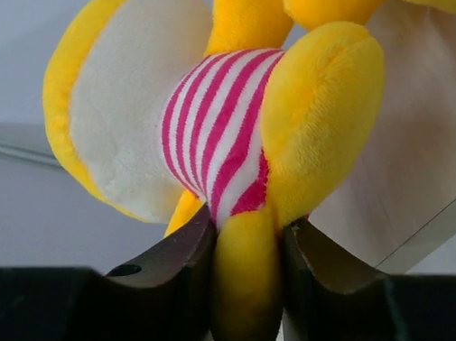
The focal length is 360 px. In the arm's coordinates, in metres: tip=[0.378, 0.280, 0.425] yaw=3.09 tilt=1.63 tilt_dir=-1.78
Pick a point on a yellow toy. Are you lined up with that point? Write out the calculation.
Yellow toy: at (243, 142)
Going straight down, the gripper lands at: (251, 201)
Error right in the picture ≈ 0.043 m, ignoring height (the point only appears left of the landing spot because of the viewpoint)
Error up in the picture ≈ -0.020 m, ignoring height (the point only appears above the landing spot because of the viewpoint)
Picture right, in the arm's axes = (cos(yaw), sin(yaw)) = (cos(3.09), sin(3.09)) = (-0.999, 0.052)
Picture up, in the arm's axes = (-sin(yaw), cos(yaw)) = (-0.052, -0.999)
Move = error right × picture right + error up × picture up = 0.043 × (-0.999, 0.052) + (-0.020) × (-0.052, -0.999) = (-0.042, 0.022) m
Target = tip + move = (0.378, 0.280) + (-0.042, 0.022) = (0.336, 0.302) m
Distance to move = √((-0.042)² + 0.022²) = 0.047 m
Lined up (within 0.02 m)? 0.047 ≥ 0.02, so no
